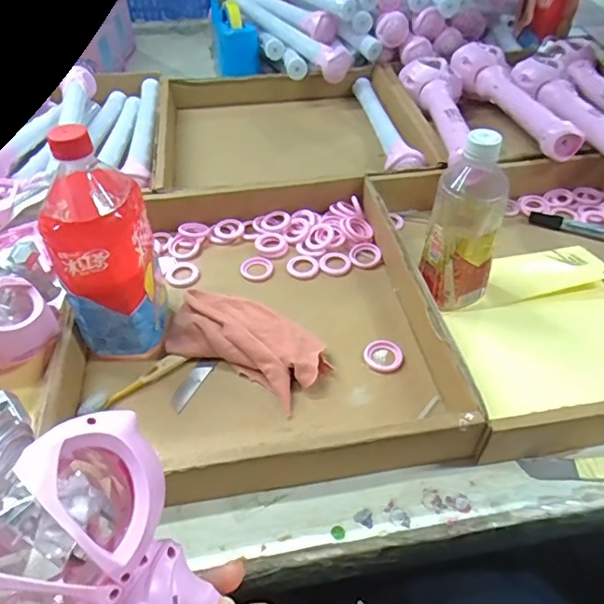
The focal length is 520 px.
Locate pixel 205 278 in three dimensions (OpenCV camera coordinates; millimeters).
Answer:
(-112, -28, 609)

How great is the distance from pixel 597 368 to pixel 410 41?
0.62 meters

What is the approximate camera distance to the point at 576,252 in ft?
2.00

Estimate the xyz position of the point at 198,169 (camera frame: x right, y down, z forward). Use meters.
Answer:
(-0.146, -0.186, 0.735)

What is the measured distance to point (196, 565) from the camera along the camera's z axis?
1.279ft

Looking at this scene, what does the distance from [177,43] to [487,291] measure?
87.4 cm

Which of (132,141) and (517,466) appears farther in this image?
(132,141)

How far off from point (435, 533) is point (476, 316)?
23.8 centimetres

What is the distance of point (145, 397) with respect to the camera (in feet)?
1.59

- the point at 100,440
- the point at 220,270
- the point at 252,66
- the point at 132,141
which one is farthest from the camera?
the point at 252,66

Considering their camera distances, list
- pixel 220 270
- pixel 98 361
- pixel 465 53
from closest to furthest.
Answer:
1. pixel 98 361
2. pixel 220 270
3. pixel 465 53

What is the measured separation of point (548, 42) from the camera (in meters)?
0.91

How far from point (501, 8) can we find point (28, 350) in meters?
0.98

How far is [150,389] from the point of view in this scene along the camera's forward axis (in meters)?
0.49

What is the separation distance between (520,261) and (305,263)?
256mm

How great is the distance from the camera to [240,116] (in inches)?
33.38

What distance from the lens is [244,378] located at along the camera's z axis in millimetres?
502

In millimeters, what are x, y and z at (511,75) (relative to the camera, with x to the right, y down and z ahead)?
(331, -358, 830)

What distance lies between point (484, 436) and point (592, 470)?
4.08 inches

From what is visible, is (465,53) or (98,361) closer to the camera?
(98,361)

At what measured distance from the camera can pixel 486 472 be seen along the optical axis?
0.44 meters

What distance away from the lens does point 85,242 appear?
0.42 m

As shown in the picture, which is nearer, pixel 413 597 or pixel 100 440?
pixel 100 440
